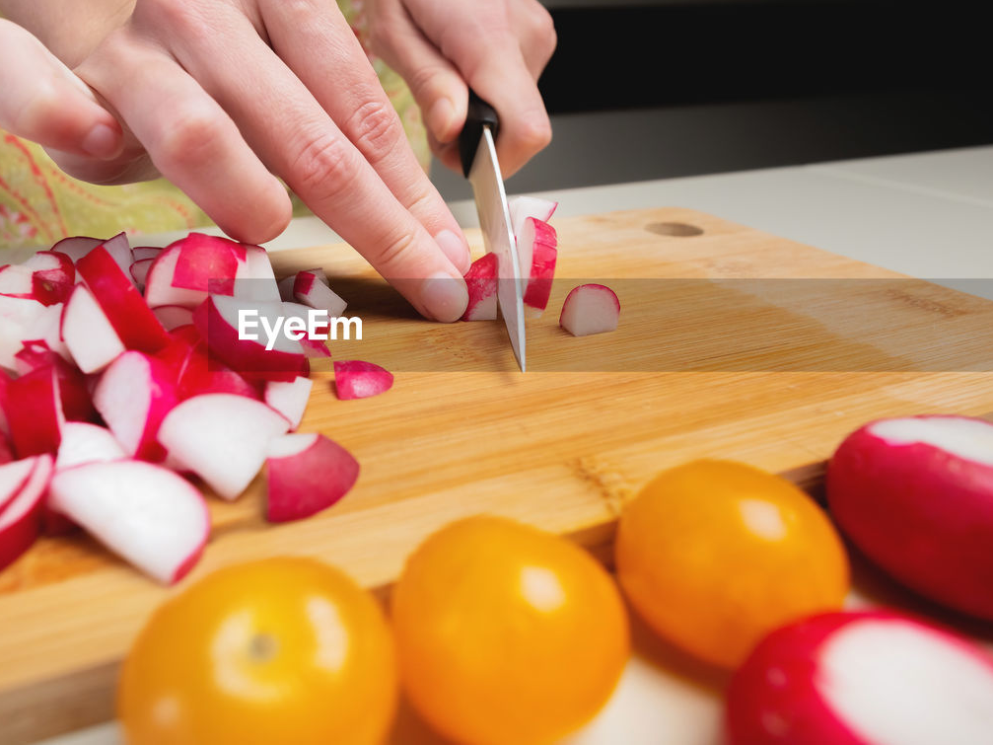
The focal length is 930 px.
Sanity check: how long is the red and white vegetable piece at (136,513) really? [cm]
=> It's 2.9 centimetres long.
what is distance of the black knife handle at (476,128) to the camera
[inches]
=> 11.2 inches or so.
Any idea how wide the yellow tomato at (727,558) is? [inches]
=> I'd say 1.3 inches.
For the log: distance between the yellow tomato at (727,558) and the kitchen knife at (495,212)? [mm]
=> Around 136 millimetres.
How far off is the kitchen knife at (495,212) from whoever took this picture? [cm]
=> It's about 26.2 centimetres away.
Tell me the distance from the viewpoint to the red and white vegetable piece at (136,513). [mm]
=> It's roughly 164 millimetres from the lens.
